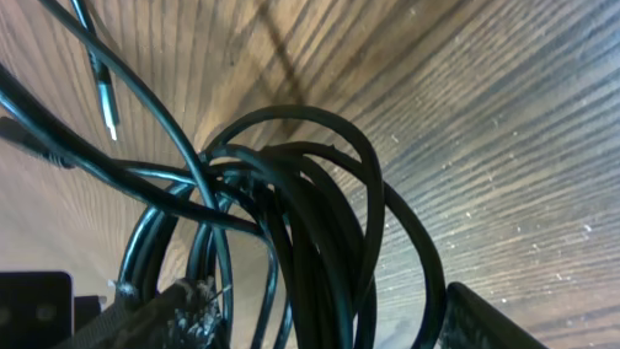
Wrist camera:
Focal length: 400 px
**Question:** Which one is closer to the lens, pixel <181, 157> or pixel <12, 241>, in this image?
Options: pixel <181, 157> | pixel <12, 241>
**Answer:** pixel <181, 157>

**Question:** From the camera, how far is pixel <295, 224>?
Options: 116 millimetres | 79 millimetres | 53 millimetres | 171 millimetres
**Answer:** 116 millimetres

**Question:** Let me know the depth of pixel <421, 107>.
Options: 530 millimetres | 256 millimetres | 124 millimetres
**Answer:** 124 millimetres

